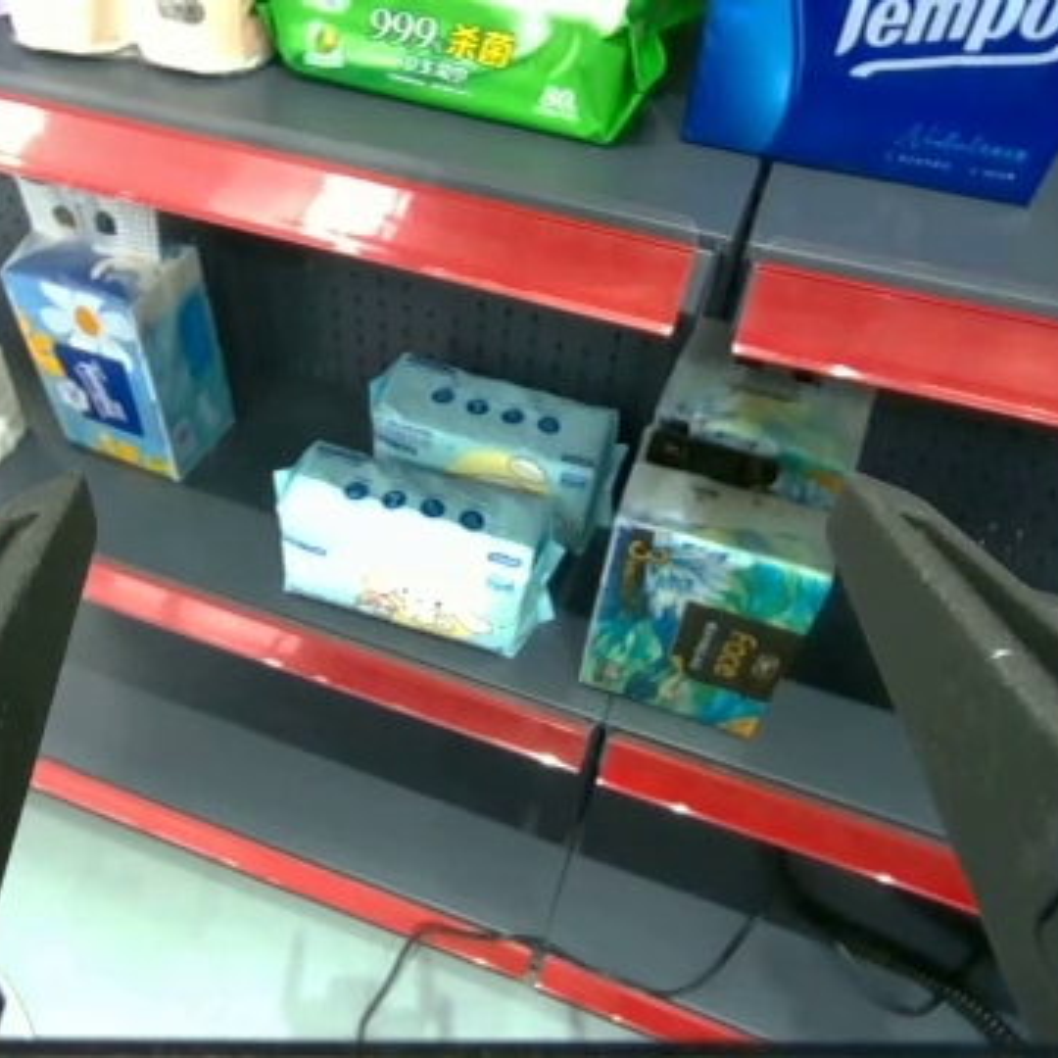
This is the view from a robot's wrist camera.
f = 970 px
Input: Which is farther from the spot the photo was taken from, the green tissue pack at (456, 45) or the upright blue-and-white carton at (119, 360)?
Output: the upright blue-and-white carton
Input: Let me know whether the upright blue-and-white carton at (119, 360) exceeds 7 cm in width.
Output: yes
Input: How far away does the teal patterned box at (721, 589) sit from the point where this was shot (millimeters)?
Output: 591 mm
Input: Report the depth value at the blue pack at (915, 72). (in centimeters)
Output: 40.3 cm
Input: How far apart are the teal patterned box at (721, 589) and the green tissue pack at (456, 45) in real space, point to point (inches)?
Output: 13.5 in
